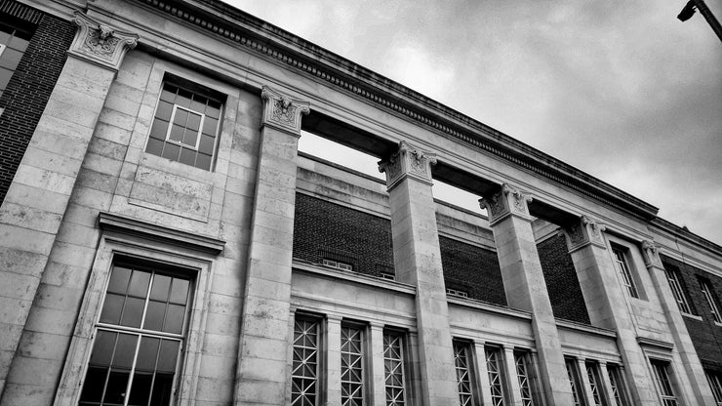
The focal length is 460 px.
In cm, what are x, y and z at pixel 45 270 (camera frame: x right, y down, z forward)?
(-528, 113, 765)

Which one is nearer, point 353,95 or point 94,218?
point 94,218

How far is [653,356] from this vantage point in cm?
1627

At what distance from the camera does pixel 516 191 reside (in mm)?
16188

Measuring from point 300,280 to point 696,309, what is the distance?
1935cm

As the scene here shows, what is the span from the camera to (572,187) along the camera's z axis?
18484 mm

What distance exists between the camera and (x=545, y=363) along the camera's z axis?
42.5 feet

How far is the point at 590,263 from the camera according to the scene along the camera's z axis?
56.4 feet

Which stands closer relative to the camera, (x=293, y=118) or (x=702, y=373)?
(x=293, y=118)

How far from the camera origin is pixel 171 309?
861cm

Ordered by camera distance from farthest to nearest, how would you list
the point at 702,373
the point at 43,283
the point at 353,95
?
the point at 702,373 → the point at 353,95 → the point at 43,283

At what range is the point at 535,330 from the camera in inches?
532

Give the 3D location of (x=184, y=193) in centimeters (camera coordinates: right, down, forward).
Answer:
(-368, -19, 956)

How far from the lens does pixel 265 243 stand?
32.2 ft

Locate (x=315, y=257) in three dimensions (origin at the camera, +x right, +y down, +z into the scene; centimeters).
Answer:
(-155, 186, 1567)

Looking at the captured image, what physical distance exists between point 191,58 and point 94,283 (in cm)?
598

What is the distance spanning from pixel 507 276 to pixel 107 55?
41.9 ft

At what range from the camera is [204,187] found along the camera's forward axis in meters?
9.86

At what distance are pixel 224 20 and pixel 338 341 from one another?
849cm

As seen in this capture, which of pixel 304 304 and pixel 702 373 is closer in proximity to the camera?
pixel 304 304

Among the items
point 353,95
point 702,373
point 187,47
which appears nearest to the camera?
point 187,47

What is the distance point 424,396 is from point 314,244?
689 cm

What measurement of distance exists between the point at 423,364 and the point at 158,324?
598cm
